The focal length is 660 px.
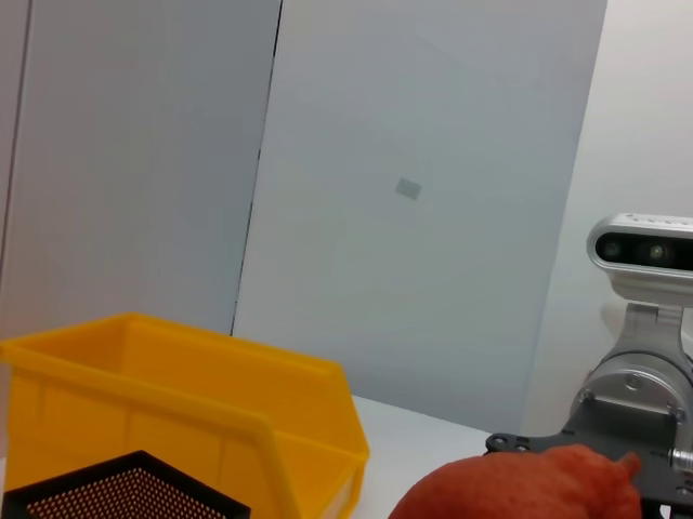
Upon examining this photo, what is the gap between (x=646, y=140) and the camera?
83.2cm

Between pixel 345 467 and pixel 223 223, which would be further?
pixel 223 223

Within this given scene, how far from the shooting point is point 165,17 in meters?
0.607

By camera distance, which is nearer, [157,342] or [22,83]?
[22,83]

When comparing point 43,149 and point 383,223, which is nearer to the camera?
point 43,149

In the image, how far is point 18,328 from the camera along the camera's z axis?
0.507 metres

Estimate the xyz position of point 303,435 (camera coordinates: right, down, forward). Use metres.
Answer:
(-0.027, 0.130, 0.495)

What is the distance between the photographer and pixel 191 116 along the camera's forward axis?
67.9 centimetres

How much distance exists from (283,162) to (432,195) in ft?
0.647

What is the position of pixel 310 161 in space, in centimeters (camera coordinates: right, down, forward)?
(-3.7, -13.1, 85.1)

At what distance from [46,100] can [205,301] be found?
1.138 ft

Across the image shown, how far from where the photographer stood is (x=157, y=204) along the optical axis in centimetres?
65.3

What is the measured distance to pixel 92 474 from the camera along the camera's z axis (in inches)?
11.68

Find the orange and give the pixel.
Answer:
(520,493)

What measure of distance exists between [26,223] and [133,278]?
156 mm

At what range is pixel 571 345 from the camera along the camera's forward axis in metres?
0.864

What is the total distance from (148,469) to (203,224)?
0.458 meters

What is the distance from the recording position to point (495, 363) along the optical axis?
86.9cm
